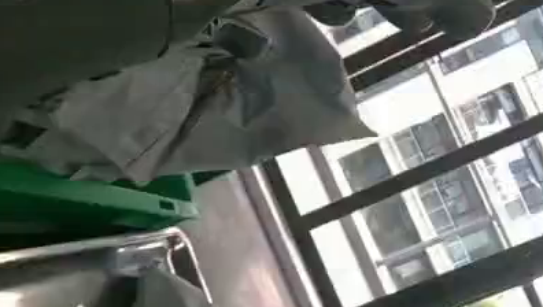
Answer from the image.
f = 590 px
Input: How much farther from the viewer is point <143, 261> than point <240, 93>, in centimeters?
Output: Around 13.3 centimetres.
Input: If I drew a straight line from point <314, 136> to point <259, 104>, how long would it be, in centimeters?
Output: Around 3.2 centimetres.
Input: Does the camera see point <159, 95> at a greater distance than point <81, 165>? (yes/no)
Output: No.
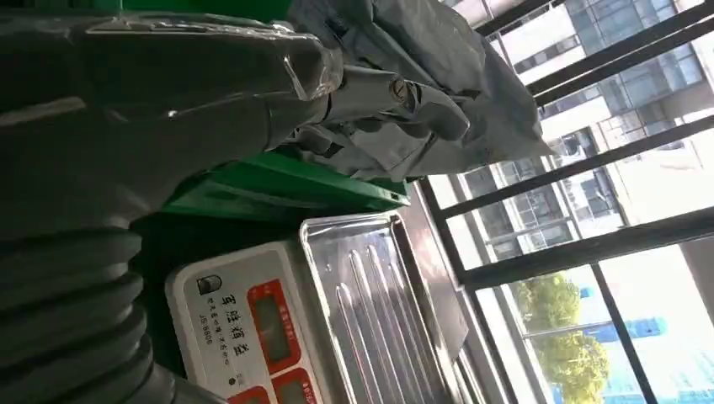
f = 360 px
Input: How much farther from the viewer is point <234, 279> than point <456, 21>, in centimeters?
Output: Around 3.7 centimetres.
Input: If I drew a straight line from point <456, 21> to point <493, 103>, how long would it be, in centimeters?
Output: Around 6.8 centimetres.
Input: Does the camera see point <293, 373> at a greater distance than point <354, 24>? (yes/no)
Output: Yes.
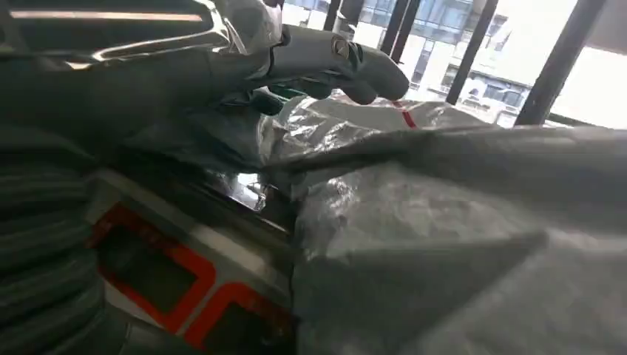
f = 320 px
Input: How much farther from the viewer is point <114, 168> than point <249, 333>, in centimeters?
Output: Around 6.0 centimetres.
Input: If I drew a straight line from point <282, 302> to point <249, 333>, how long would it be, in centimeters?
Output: Around 1.4 centimetres.
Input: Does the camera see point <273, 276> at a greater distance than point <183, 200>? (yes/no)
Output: No.
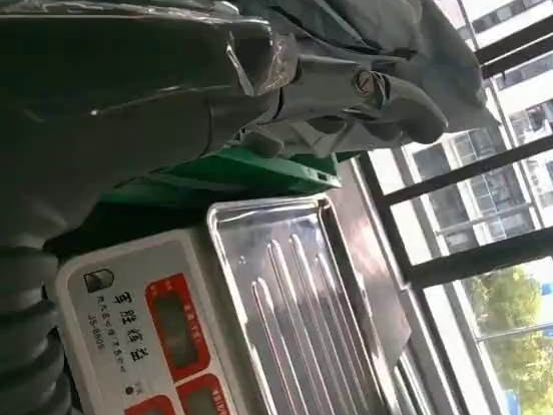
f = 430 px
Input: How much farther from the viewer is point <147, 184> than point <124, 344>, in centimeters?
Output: Around 5.4 centimetres.
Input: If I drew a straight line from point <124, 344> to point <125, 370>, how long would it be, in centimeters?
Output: Around 1.6 centimetres.
